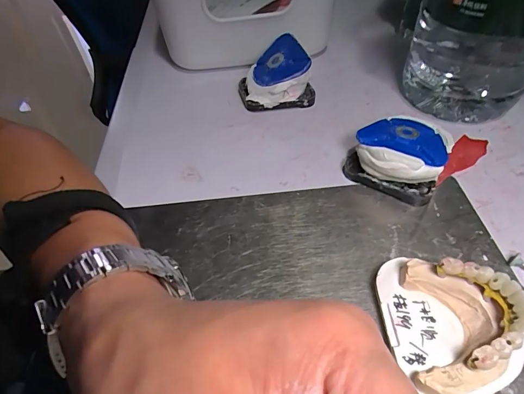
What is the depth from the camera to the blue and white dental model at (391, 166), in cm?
27.3
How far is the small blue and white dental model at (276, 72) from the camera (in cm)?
34.5
